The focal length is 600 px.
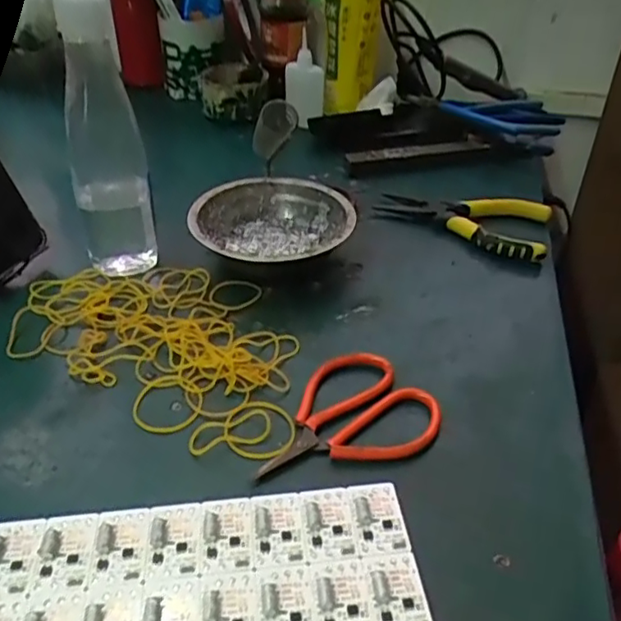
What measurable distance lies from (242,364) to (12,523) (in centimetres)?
15.2

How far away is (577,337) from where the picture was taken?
0.792 meters

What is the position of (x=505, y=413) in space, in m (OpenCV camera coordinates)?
(0.118, 0.062, 0.360)

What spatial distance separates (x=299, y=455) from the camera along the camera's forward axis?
33.3 cm

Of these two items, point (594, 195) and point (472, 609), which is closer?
point (472, 609)

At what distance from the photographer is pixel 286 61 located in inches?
27.23

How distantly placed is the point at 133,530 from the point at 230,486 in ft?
0.174

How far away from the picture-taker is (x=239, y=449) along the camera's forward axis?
0.339 m

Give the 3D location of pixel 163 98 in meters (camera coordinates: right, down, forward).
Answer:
(-0.183, -0.264, 0.745)

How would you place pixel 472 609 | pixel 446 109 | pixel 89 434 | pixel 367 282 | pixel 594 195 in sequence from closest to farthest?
1. pixel 472 609
2. pixel 89 434
3. pixel 367 282
4. pixel 446 109
5. pixel 594 195

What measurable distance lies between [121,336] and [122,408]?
0.214ft

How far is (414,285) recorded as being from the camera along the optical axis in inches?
17.92

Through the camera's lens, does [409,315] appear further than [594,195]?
No

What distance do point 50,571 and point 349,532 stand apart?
14.3 cm

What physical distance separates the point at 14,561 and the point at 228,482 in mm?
107

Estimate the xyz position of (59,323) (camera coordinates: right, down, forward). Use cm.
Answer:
(-17.5, 0.9, 41.8)

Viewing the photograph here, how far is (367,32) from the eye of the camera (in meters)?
0.631

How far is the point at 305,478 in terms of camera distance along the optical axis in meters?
0.325

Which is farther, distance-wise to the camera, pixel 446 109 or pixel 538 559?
pixel 446 109

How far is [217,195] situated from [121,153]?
83 millimetres

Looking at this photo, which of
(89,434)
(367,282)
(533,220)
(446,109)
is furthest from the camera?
(446,109)

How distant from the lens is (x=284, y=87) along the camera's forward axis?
0.692 m

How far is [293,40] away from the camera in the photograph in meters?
0.689
